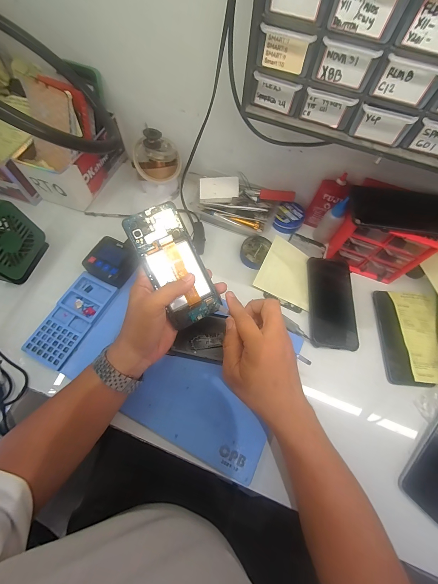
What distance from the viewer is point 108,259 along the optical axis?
0.42 m

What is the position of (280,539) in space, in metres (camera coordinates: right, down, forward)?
(0.106, 0.422, 0.429)

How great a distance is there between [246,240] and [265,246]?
1.46 inches

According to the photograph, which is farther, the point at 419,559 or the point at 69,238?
the point at 69,238

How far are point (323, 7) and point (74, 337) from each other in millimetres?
468

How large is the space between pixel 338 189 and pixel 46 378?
1.978ft

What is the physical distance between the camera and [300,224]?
497 mm

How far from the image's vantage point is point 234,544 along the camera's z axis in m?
0.43

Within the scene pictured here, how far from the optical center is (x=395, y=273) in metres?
0.44

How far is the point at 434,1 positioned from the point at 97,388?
45.7 centimetres

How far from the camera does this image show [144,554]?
10.77 inches

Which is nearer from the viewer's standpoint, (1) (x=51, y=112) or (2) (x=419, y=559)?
(2) (x=419, y=559)

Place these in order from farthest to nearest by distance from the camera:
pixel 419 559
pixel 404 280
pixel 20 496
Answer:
pixel 404 280 > pixel 419 559 > pixel 20 496

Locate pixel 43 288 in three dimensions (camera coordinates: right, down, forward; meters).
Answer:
(-0.303, -0.006, 0.435)

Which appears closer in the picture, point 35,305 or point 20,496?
point 20,496

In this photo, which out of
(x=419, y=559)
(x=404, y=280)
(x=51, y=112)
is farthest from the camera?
(x=404, y=280)

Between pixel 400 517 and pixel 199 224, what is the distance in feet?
1.74

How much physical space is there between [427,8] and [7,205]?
505 millimetres

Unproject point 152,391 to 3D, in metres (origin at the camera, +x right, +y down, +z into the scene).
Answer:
(-0.096, 0.145, 0.366)

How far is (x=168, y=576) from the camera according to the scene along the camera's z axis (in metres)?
0.26

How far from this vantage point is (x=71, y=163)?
0.43 m

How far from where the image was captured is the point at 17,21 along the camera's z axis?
394 mm

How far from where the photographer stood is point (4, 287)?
42.4cm
